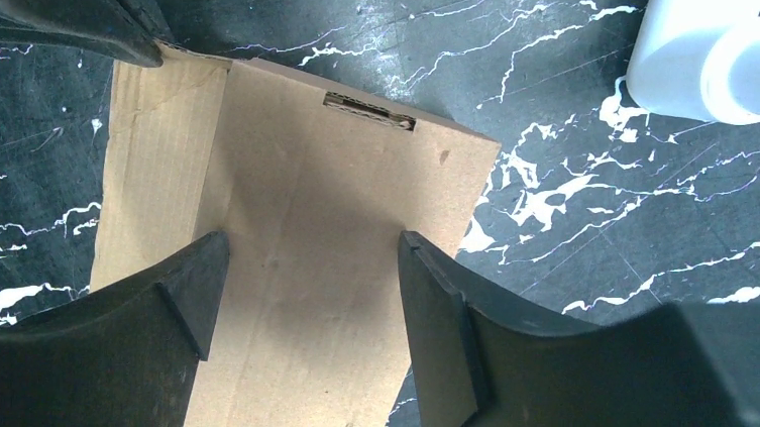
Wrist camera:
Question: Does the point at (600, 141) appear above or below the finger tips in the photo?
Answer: above

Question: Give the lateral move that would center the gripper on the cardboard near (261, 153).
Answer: left 15 millimeters

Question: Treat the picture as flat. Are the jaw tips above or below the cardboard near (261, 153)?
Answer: below

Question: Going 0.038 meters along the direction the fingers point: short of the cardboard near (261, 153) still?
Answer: nope

